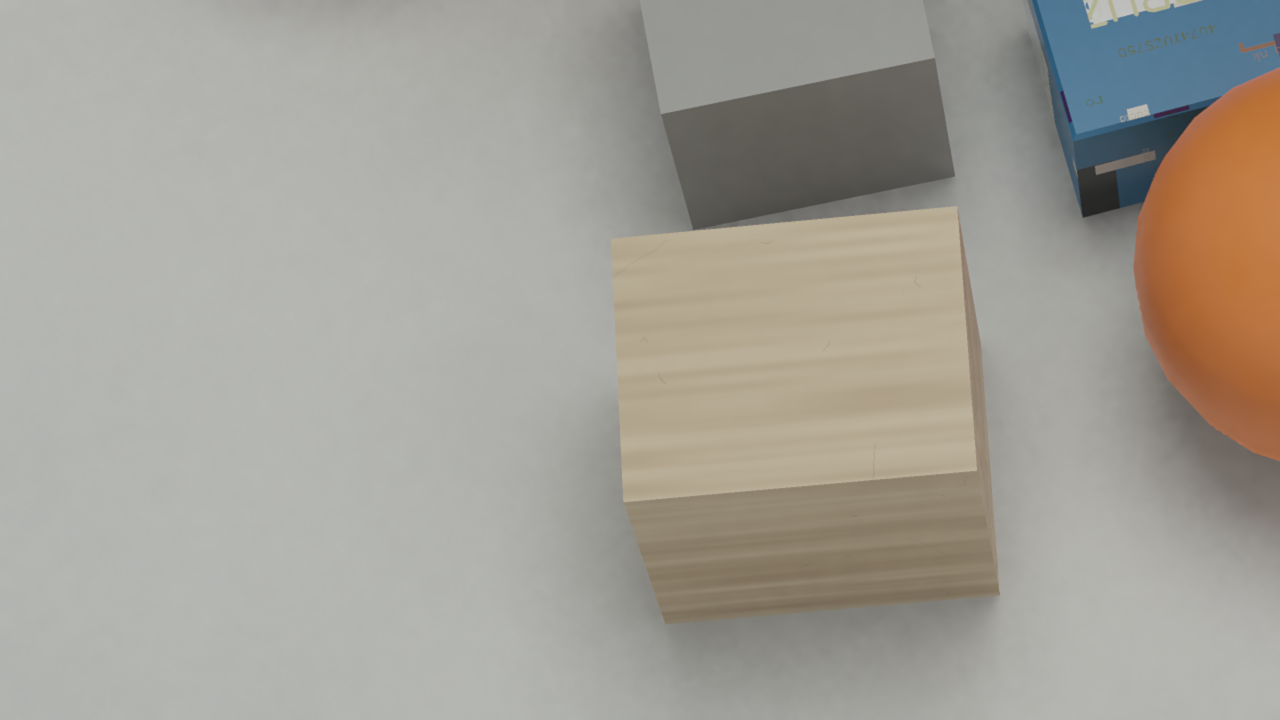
The surface at <1097, 92> has a depth from the camera of 95.7 cm.
Seen from the camera, the block @ <804, 415> lies at a depth of 91.4 cm.
Looking through the camera, the surface at <763, 152> is about 97.0 cm away.
Measured from the camera, the surface at <757, 576> is 94.5 cm away.
As far as I can tell, the surface at <82, 584> is 98.1 cm from the camera.
The camera depth at the surface at <45, 425> is 99.4 cm.
From the viewpoint of this photo, the surface at <904, 269> is 92.2 cm away.
The surface at <742, 433> lies at roughly 91.4 cm from the camera.
